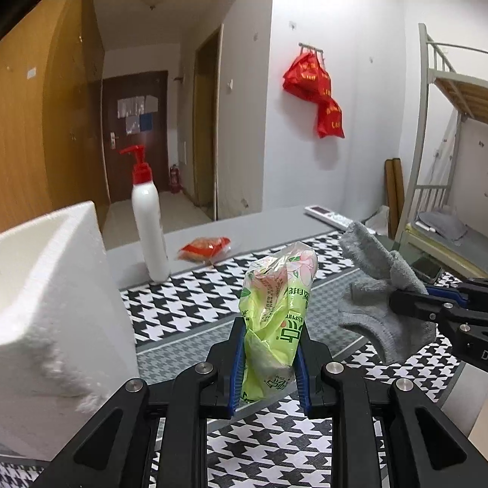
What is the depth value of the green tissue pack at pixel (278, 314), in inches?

4.1

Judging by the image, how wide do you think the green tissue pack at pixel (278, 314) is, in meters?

0.028

